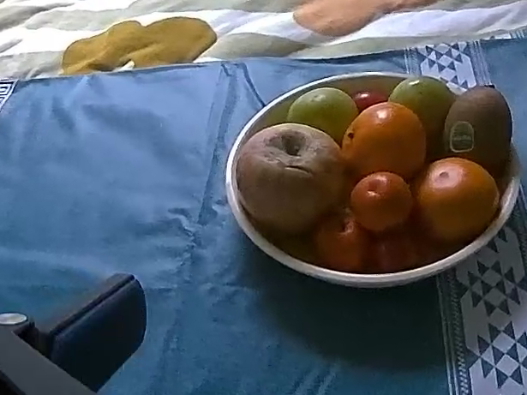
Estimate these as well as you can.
[request] To grasp the brown apple, what opening width is needed, in centimeters? Digits only.
[reply] 6.7
[request] What's the spatial distance between the blue cloth at [132, 186] and the kiwi at [479, 122], in centimeters? Digits only.
[reply] 26.4
